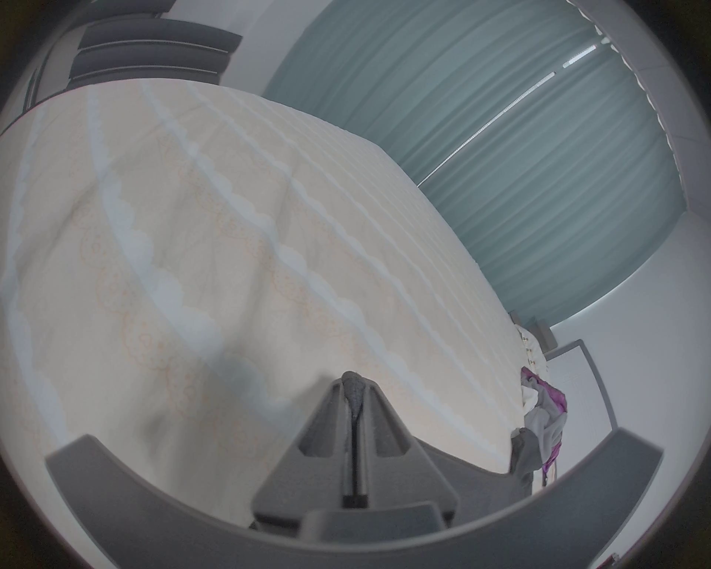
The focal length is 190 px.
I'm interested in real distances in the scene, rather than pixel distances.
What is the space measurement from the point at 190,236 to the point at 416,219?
1.535ft

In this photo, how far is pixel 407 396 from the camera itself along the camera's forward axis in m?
0.136

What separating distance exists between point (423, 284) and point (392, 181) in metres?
0.444

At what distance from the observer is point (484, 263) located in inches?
51.94

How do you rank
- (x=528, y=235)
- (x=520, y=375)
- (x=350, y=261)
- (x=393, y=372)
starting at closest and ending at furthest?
(x=393, y=372), (x=350, y=261), (x=520, y=375), (x=528, y=235)

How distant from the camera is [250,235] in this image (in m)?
0.116

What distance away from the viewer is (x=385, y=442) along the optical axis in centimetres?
5.1

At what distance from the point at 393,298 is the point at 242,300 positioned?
140mm

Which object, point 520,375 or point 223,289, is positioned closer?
point 223,289

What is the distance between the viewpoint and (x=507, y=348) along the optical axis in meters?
0.535

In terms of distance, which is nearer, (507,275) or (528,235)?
(528,235)

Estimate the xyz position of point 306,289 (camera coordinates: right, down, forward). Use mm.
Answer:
(-32, 3, 127)

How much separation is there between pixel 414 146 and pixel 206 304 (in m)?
1.517

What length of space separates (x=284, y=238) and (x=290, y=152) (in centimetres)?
16.8

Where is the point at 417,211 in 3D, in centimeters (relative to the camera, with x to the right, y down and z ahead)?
(18.6, -21.9, 54.0)

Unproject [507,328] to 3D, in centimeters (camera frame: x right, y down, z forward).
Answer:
(69.3, 19.8, 72.5)

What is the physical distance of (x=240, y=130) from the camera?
6.72 inches

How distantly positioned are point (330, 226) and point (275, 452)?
179 mm

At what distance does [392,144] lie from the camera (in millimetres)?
1186

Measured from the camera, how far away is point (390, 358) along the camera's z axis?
0.479 ft

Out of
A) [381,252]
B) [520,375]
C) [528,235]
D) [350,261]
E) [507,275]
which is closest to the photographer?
[350,261]

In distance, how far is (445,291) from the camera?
1.063 feet

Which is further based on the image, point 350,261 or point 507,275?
point 507,275
